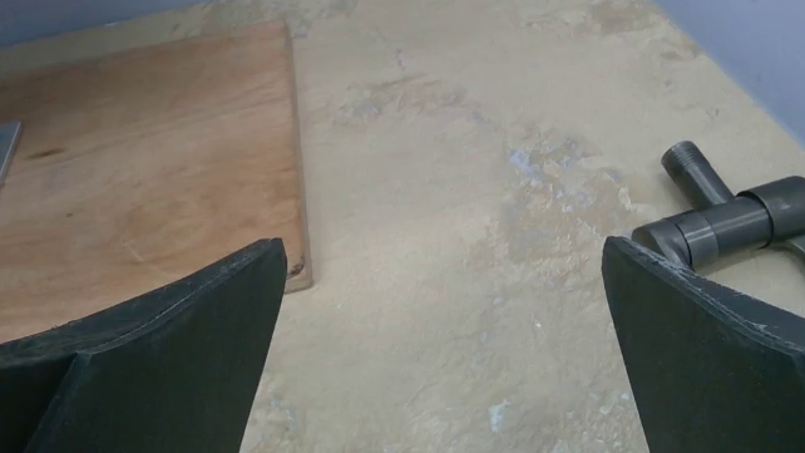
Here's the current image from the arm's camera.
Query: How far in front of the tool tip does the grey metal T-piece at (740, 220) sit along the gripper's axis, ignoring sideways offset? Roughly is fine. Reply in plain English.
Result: Around 7 cm to go.
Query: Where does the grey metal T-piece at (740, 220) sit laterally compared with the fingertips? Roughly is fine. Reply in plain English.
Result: 14 cm right.
